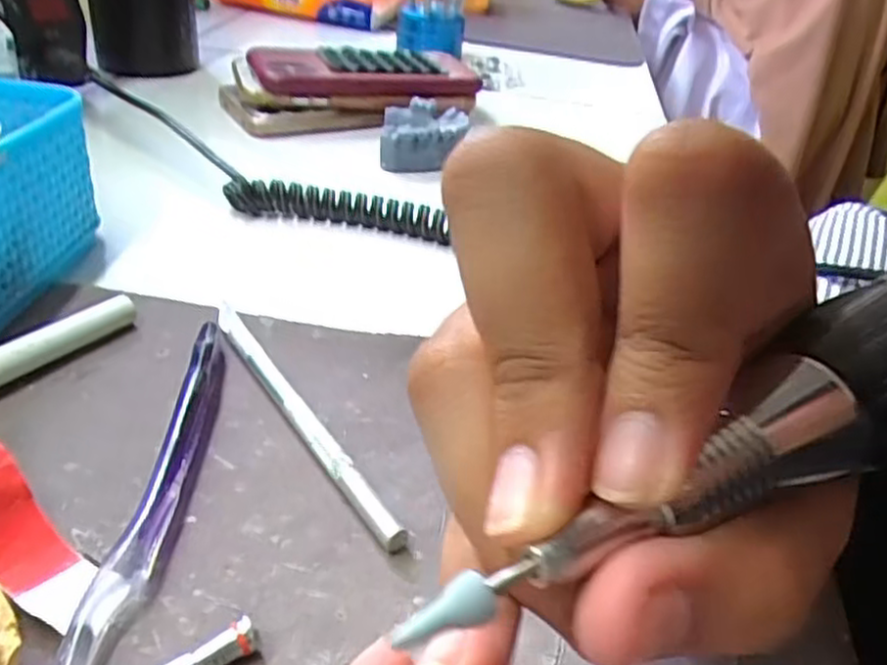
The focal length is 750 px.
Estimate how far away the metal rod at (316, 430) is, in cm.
25.2
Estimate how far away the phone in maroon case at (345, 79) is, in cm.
52.0
